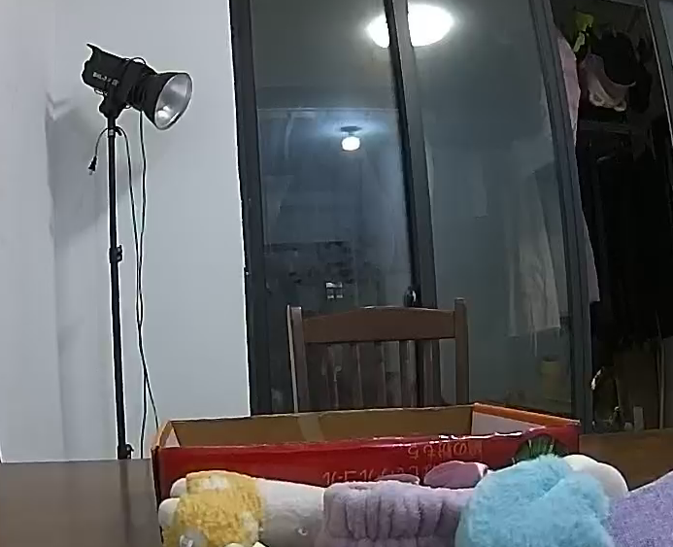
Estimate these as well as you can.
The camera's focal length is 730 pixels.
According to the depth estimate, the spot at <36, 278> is 1.96 m from the camera.
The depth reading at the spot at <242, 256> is 2.27 m.
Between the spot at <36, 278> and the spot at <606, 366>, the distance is 2.14 m.
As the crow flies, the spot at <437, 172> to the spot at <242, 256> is 0.76 m.
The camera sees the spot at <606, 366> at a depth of 2.78 m.
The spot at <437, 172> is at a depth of 2.53 m.
